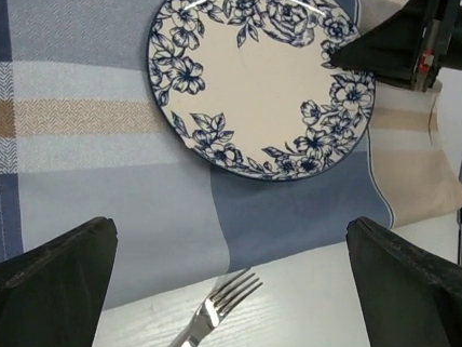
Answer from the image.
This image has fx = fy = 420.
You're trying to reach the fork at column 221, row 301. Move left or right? Left.
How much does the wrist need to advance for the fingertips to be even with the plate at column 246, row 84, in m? 0.228 m.
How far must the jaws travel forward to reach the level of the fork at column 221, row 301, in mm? 65 mm.
